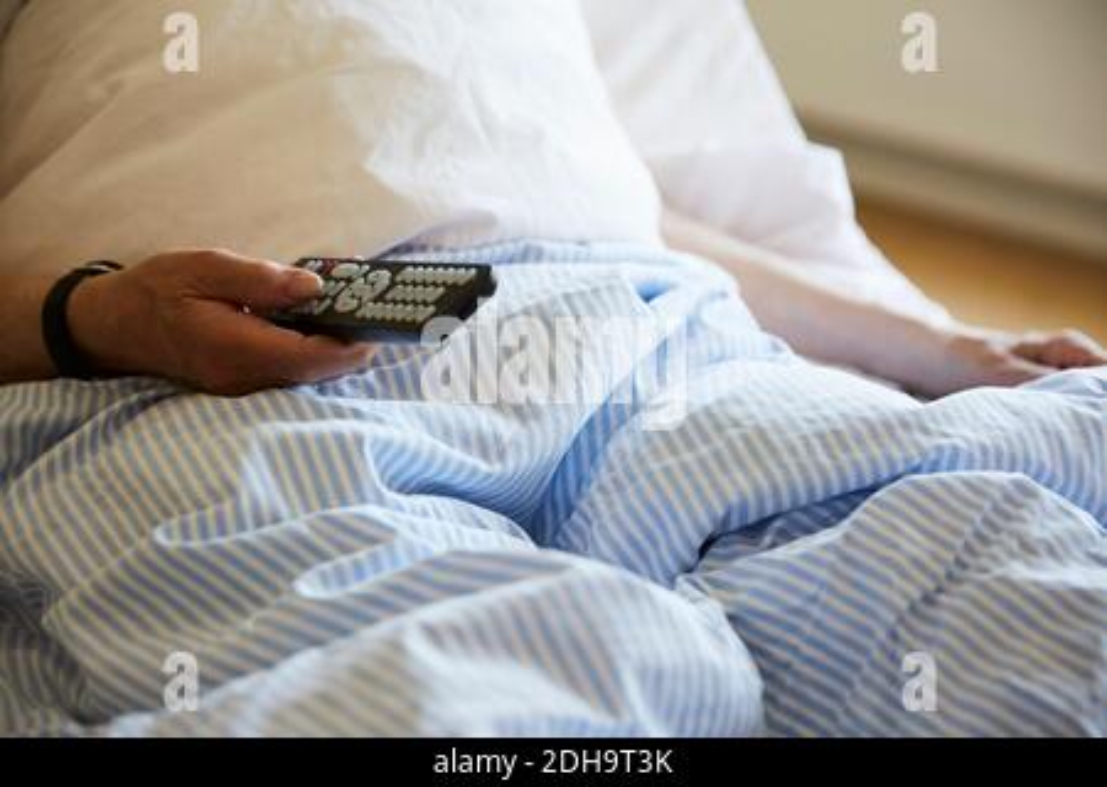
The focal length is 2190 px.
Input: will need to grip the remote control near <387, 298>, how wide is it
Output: For the remote control near <387, 298>, the width is 0.05 m.
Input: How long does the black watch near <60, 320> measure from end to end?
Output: Along its longest axis, the black watch near <60, 320> measures 0.07 m.
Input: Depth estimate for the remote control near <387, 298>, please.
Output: The remote control near <387, 298> appears at a camera distance of 1.19 m.
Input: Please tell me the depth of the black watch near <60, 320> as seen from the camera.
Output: Seen from the camera, the black watch near <60, 320> lies at a depth of 1.28 m.
